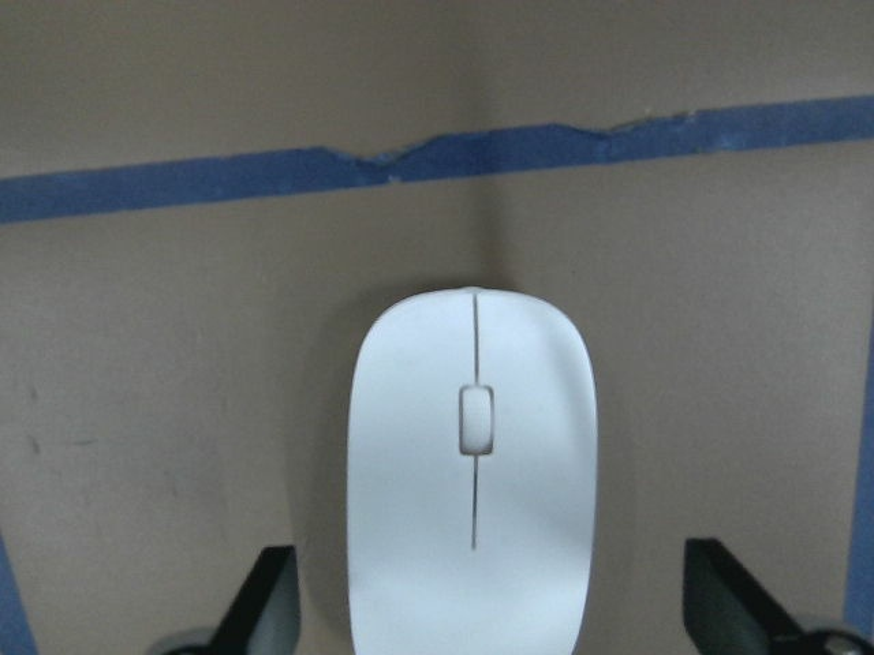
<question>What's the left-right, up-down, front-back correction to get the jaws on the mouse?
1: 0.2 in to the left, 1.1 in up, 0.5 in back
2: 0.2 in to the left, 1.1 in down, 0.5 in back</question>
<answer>1</answer>
